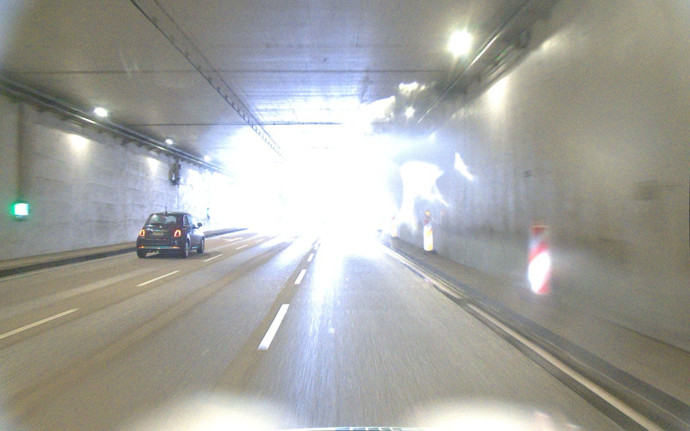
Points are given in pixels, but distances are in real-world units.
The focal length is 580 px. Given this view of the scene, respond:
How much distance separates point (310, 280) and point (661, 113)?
26.2 ft

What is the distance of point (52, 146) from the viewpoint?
18367 mm

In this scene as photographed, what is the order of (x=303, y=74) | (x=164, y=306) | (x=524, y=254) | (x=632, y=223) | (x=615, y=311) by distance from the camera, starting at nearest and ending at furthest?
(x=632, y=223), (x=615, y=311), (x=164, y=306), (x=524, y=254), (x=303, y=74)

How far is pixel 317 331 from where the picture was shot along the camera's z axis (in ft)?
24.2

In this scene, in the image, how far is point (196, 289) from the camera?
37.4ft

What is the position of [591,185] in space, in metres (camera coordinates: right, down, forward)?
(3.43, -0.35, 8.28)

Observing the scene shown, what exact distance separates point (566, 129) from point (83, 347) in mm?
7360

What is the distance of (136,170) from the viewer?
26.2 meters

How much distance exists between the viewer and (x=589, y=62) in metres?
8.13

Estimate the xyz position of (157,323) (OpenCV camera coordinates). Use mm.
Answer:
(-2675, 1466, 8028)

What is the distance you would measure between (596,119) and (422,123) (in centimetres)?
1461

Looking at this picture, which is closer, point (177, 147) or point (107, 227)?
point (107, 227)

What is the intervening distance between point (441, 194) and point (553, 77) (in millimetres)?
10320

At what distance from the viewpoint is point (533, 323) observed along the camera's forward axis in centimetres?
789

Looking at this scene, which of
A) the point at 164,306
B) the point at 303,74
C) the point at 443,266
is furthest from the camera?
the point at 303,74

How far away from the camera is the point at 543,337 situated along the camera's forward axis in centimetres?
748

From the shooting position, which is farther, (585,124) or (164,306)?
(164,306)

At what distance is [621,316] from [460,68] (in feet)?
28.4

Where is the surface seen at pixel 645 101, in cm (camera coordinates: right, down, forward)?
(343, -123, 675)

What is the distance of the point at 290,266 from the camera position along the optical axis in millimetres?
15922

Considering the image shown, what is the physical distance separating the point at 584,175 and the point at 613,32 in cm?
197

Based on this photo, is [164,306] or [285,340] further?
[164,306]

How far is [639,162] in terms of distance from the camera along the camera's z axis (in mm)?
6936
